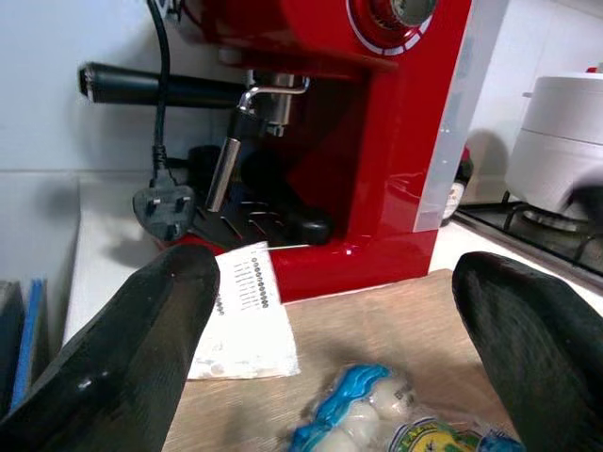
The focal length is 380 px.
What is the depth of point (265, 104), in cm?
33.3
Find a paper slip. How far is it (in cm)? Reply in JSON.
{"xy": [246, 343], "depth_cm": 25.2}
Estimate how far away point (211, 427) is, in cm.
20.0
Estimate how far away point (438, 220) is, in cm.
37.5
